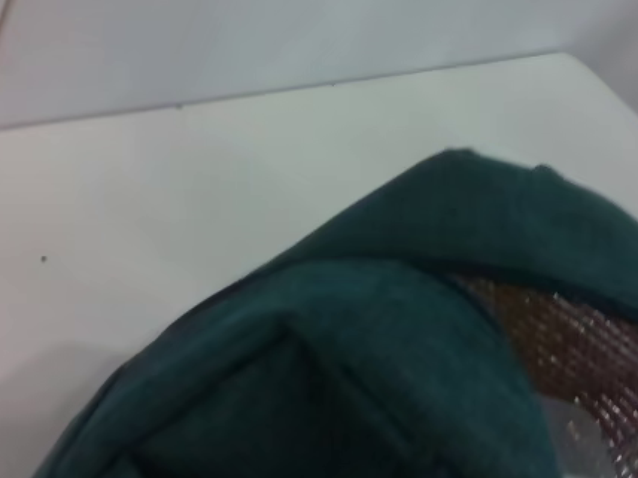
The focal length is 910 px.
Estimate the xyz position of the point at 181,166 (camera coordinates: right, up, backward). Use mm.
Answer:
(-67, 36, -447)

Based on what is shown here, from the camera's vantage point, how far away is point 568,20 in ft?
2.567

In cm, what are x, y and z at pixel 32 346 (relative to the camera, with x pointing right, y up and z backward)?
(-10.4, -3.9, -33.6)

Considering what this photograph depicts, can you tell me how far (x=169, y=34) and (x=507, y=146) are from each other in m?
0.307

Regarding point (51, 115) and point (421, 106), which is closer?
point (51, 115)

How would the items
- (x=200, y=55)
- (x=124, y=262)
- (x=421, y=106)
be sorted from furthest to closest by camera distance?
(x=421, y=106), (x=200, y=55), (x=124, y=262)

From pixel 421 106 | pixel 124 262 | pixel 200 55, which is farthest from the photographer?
pixel 421 106

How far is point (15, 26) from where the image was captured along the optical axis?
0.356m

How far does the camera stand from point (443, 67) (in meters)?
0.677

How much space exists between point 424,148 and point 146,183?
8.62 inches

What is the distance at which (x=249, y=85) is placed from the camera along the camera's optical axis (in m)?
0.510

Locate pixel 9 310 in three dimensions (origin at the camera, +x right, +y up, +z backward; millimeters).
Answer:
(-114, -26, -341)

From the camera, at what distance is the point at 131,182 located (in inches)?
16.59

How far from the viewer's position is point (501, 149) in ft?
2.099

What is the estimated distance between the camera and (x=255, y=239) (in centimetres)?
44.0

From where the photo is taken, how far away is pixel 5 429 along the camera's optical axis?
31.0 centimetres

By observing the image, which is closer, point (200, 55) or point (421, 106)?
point (200, 55)

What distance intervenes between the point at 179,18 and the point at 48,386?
181 millimetres

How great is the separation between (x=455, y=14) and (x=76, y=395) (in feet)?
1.294

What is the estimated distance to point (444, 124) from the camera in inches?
24.45

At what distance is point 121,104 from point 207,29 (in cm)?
5.6

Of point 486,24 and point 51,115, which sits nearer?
point 51,115

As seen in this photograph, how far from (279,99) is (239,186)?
0.311ft
